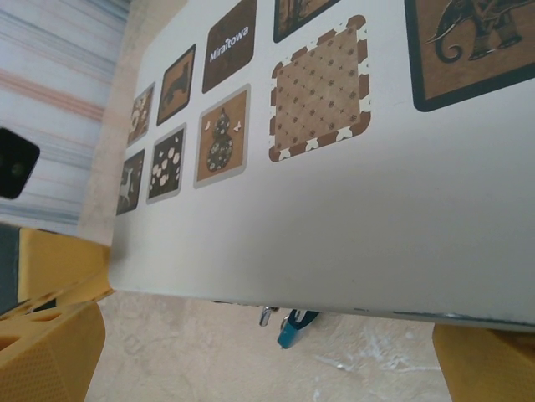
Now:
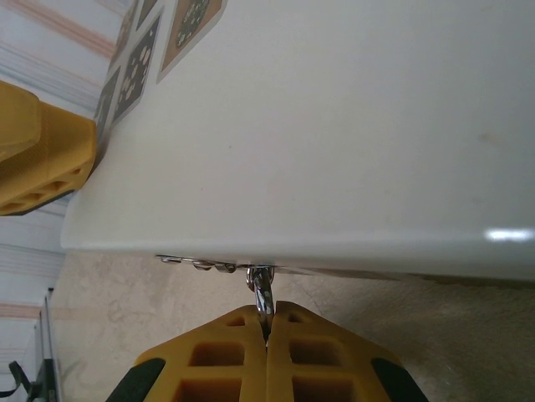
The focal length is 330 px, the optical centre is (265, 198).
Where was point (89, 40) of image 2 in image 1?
[57, 99]
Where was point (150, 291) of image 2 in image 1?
[168, 318]
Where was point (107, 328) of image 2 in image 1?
[127, 362]
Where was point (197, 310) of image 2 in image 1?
[219, 322]
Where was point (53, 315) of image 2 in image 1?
hidden
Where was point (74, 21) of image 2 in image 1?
[41, 84]
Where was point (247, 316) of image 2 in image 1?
on the gripper
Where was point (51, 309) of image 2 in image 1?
hidden
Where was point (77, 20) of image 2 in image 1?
[43, 83]
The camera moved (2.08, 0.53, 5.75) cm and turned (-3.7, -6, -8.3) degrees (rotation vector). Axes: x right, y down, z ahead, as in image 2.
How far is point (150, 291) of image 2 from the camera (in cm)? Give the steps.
Match in image 1: (168, 318)
Lens distortion: small
Without the rotation = (168, 318) rotated by (3.7, 6, 8.3) degrees = (192, 280)
Disparity in x = 192 - 150 = 42 px
Pixels from centre = 192 - 265 = -73 px
Depth = (focal length × move right - pixels from centre × move ahead) / disparity = (330 × 2.08 - (-73) × 5.75) / 42 = (686.4 - (-419.75)) / 42 = 1106.15 / 42 = 26.3 cm
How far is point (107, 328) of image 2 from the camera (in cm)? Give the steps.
Match in image 1: (127, 362)
Lens distortion: small
Without the rotation = (127, 362) rotated by (3.7, 6, 8.3) degrees = (150, 313)
Disparity in x = 150 - 107 = 43 px
Pixels from centre = 150 - 265 = -115 px
Depth = (focal length × move right - pixels from centre × move ahead) / disparity = (330 × 2.08 - (-115) × 5.75) / 43 = (686.4 - (-661.25)) / 43 = 1347.65 / 43 = 31.3 cm
